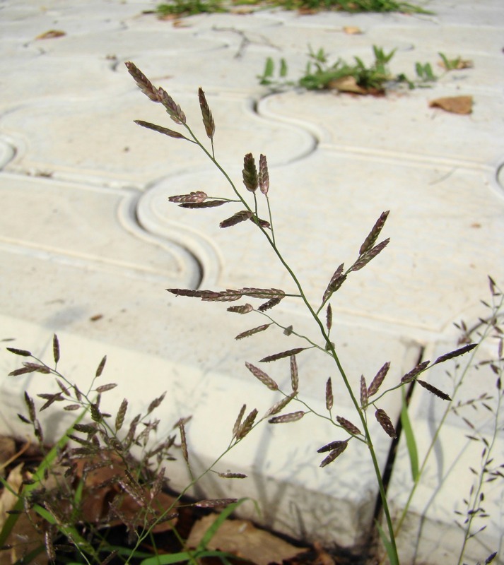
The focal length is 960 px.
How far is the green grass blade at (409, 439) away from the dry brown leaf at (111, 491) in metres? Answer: approx. 0.153 meters
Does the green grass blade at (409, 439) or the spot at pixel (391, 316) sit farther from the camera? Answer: the spot at pixel (391, 316)
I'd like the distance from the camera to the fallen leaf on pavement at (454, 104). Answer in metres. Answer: approx. 0.797 meters
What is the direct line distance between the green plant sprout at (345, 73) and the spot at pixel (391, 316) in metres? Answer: approx. 0.362 meters
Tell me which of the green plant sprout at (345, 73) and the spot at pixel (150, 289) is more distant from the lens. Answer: the green plant sprout at (345, 73)
